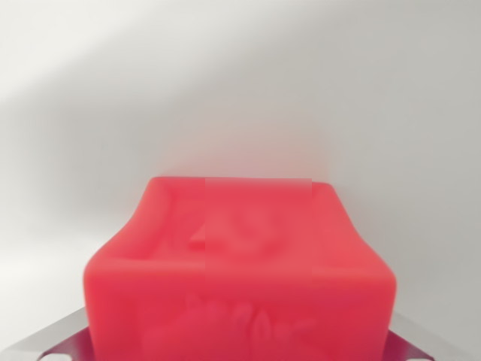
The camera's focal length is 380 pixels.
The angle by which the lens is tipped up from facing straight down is 16°.
